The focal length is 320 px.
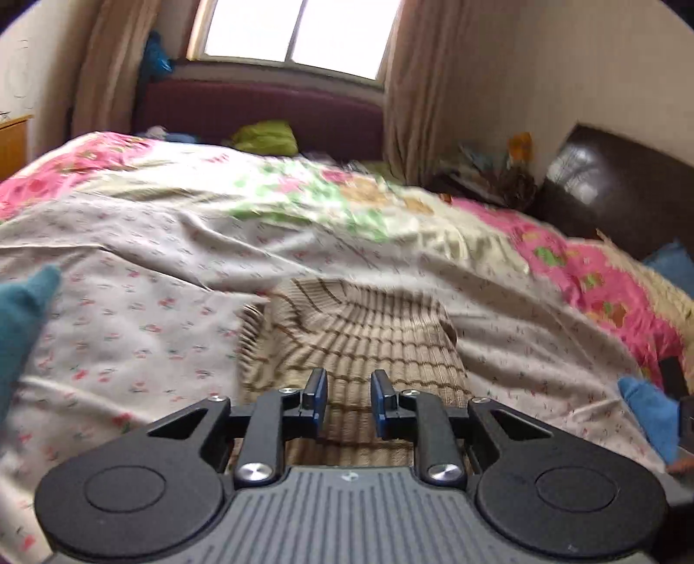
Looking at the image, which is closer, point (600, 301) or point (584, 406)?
point (584, 406)

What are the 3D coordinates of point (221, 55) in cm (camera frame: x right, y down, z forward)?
(-88.0, -169.8, 162.0)

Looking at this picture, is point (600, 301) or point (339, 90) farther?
point (339, 90)

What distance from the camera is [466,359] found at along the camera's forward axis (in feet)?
1.178

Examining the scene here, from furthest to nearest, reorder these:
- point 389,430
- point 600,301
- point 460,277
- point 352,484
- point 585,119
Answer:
point 585,119 → point 600,301 → point 460,277 → point 389,430 → point 352,484

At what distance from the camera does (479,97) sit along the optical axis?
1715 millimetres

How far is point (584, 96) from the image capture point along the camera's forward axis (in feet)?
3.364

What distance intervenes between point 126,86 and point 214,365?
2.181 m

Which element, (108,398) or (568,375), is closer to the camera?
(108,398)

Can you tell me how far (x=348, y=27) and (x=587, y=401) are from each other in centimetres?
246.3

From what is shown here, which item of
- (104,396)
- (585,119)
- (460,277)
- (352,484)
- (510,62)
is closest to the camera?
(352,484)

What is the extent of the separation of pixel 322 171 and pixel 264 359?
0.837m

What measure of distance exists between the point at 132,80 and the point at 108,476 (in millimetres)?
2327

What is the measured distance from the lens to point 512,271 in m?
0.635

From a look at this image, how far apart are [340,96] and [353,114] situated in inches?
6.59

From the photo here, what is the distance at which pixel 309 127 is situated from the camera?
70.16 inches

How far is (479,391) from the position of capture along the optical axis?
0.317 meters

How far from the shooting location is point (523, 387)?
347 millimetres

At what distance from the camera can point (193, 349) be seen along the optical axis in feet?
0.882

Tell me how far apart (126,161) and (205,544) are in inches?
38.80

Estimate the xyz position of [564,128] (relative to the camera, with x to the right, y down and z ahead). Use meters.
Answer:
(1.098, -0.882, 1.198)

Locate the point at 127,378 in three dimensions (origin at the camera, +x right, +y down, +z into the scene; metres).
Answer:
(-0.175, 0.061, 0.207)

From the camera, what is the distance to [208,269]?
1.217ft
